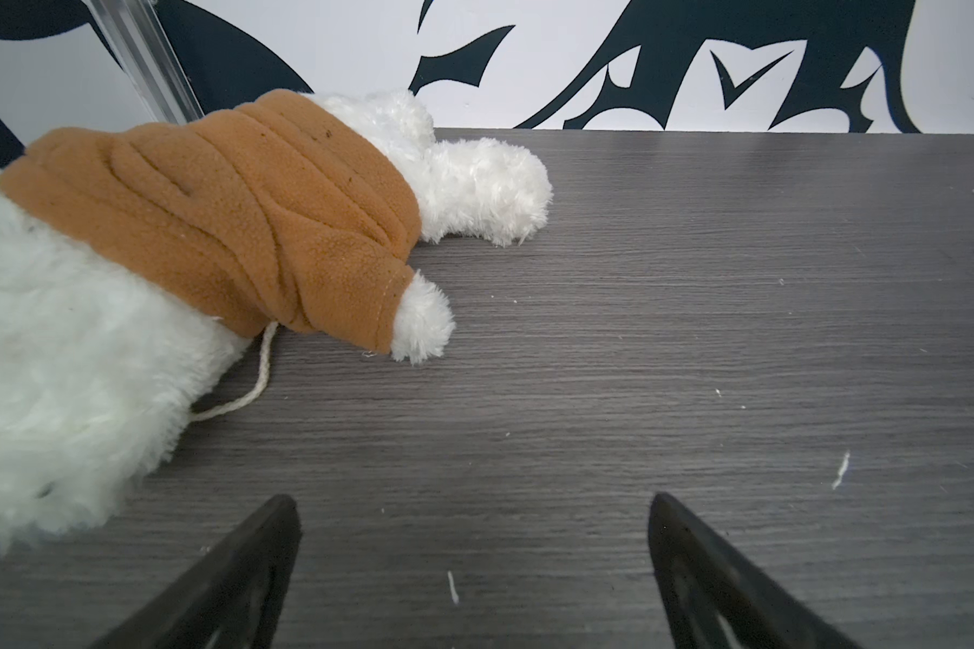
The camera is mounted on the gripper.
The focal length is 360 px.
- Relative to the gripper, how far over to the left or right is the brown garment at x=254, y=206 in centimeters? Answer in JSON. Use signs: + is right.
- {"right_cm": -8.8}
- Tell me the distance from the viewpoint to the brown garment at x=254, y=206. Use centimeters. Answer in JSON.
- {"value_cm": 15.3}
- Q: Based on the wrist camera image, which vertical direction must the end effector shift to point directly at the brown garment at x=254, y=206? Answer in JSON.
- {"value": "up"}
